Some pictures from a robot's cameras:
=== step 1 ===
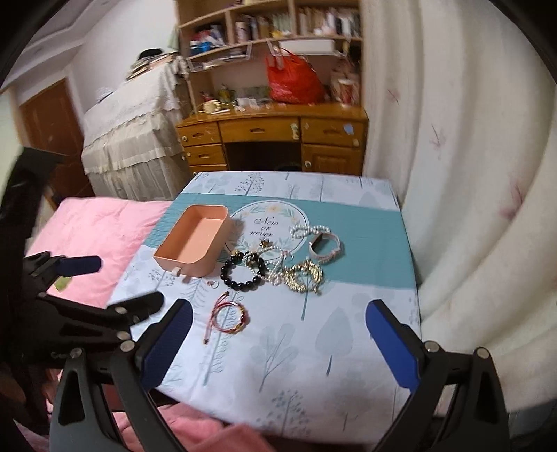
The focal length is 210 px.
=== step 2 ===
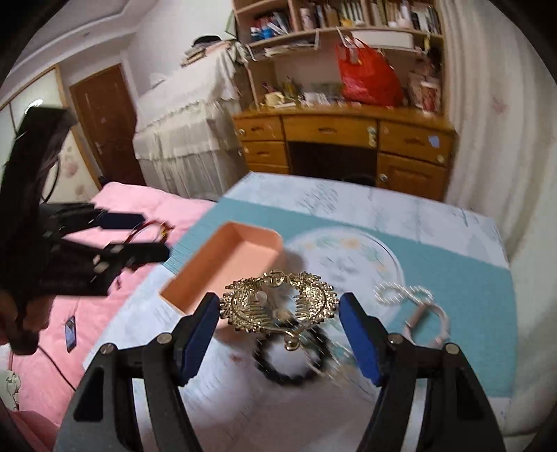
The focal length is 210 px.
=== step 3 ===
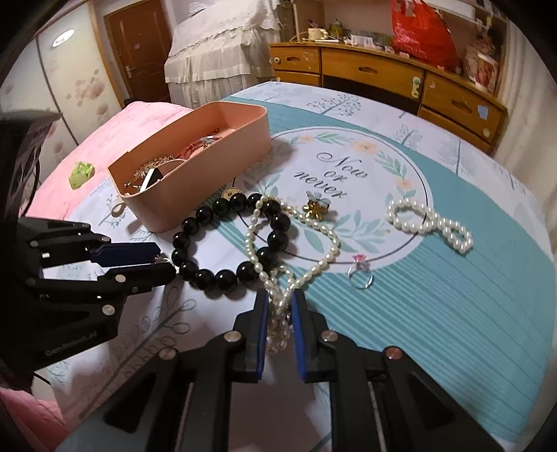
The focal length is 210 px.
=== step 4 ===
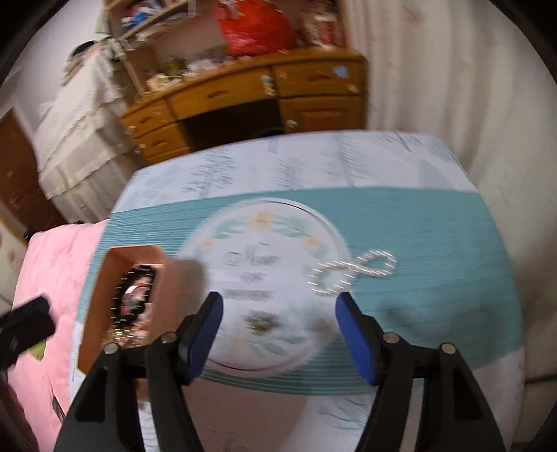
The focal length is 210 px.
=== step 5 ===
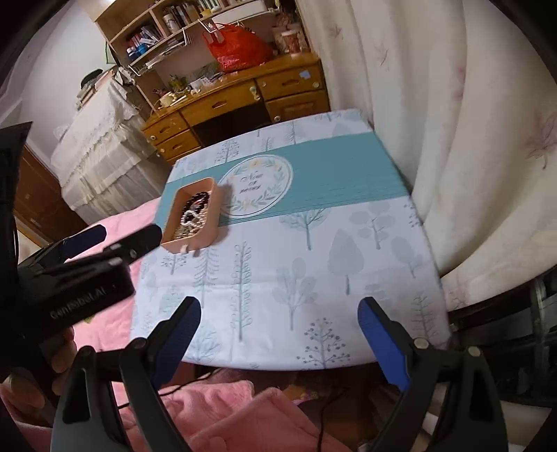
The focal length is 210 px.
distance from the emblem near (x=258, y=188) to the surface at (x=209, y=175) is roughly 192 mm
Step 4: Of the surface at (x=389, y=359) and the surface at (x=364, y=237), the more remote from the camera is the surface at (x=364, y=237).
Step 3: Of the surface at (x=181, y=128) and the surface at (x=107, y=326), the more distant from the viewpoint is the surface at (x=181, y=128).
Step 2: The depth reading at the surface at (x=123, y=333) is 276 mm.
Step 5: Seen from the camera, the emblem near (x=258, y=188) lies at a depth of 481 mm.
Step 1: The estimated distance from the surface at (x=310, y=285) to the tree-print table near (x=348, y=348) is 134 mm.
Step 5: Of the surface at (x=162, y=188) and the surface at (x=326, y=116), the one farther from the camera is the surface at (x=162, y=188).
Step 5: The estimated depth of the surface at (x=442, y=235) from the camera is 248 mm.
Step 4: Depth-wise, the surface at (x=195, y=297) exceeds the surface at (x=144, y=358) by 148 mm.
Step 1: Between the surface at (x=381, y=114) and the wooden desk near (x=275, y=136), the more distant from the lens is the wooden desk near (x=275, y=136).
